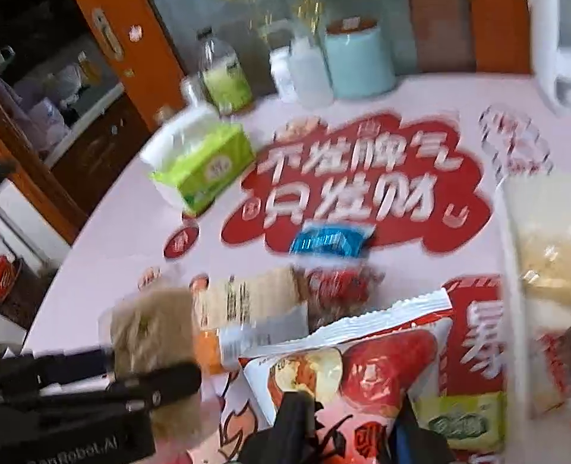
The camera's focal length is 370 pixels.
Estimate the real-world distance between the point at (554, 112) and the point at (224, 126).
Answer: about 51.0 cm
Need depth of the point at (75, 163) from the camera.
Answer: about 136.8 cm
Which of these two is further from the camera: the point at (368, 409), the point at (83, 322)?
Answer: the point at (83, 322)
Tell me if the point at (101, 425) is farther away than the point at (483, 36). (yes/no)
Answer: no
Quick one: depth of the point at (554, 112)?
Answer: about 44.0 cm
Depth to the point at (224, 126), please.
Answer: about 53.2 cm
